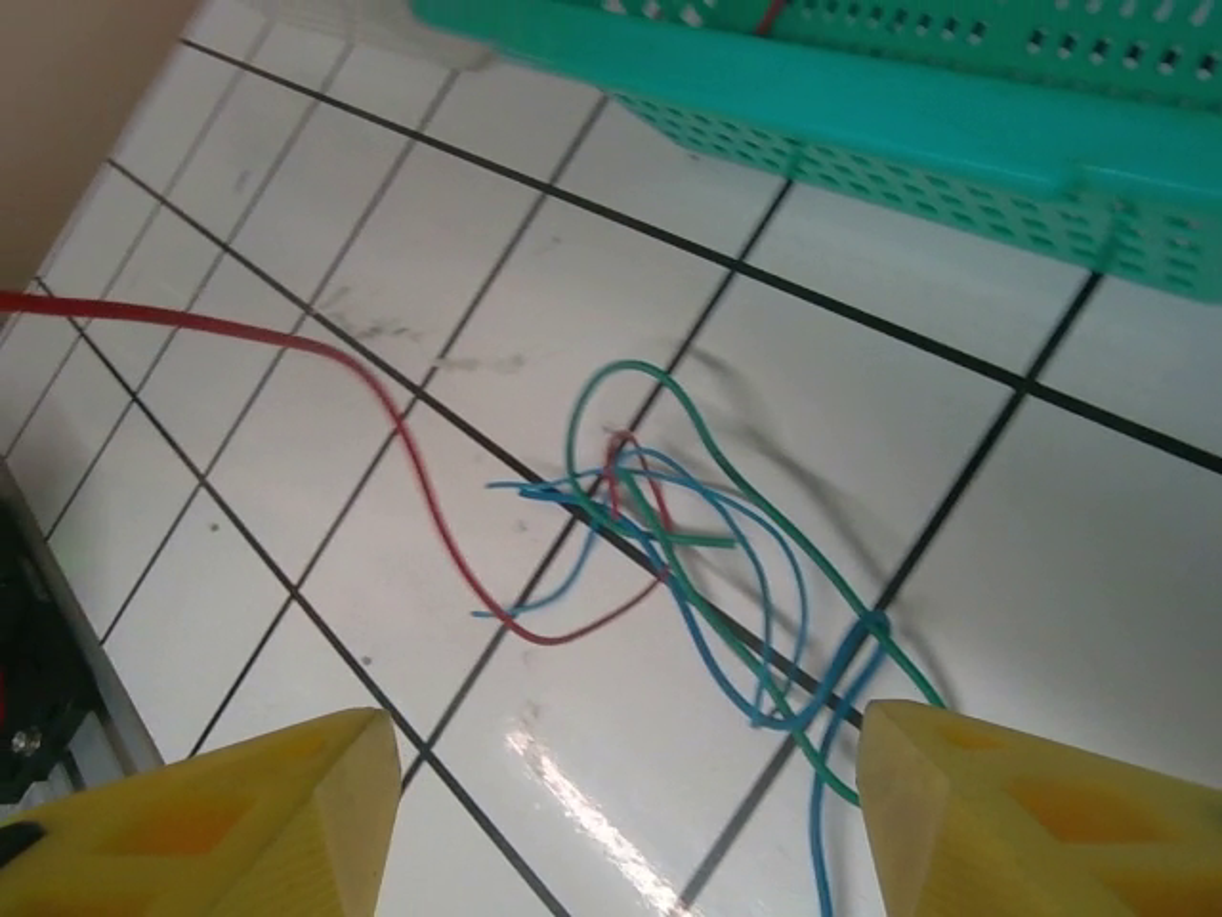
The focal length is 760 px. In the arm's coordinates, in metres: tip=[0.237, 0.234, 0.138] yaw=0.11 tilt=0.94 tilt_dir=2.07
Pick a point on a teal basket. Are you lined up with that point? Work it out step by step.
Teal basket: pixel (1041, 125)
Spot straight below the gripper: (850, 751)
Error right in the picture: about 0.064 m
Error up in the picture: about 0.086 m
Picture right, in the arm's axes = (cos(yaw), sin(yaw)) = (cos(0.11), sin(0.11)) = (0.994, 0.110)
Picture up, in the arm's axes = (-sin(yaw), cos(yaw)) = (-0.110, 0.994)
Move = error right * picture right + error up * picture up = 0.064 * (0.994, 0.110) + 0.086 * (-0.110, 0.994) = (0.054, 0.093) m
Goal = tip + move = (0.237, 0.234) + (0.054, 0.093) = (0.291, 0.327) m
Length of the move = sqrt(0.054^2 + 0.093^2) = 0.108 m
Lined up (within 0.02 m)? 0.108 >= 0.02, so no
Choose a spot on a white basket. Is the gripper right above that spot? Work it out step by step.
White basket: pixel (379, 29)
Spot straight below the gripper: (850, 751)
Error right in the picture: about -0.168 m
Error up in the picture: about 0.325 m
Picture right, in the arm's axes = (cos(yaw), sin(yaw)) = (cos(0.11), sin(0.11)) = (0.994, 0.110)
Picture up, in the arm's axes = (-sin(yaw), cos(yaw)) = (-0.110, 0.994)
Move = error right * picture right + error up * picture up = -0.168 * (0.994, 0.110) + 0.325 * (-0.110, 0.994) = (-0.203, 0.305) m
Goal = tip + move = (0.237, 0.234) + (-0.203, 0.305) = (0.034, 0.539) m
Length of the move = sqrt((-0.203)^2 + 0.305^2) = 0.366 m
Lined up (within 0.02 m)? 0.366 >= 0.02, so no
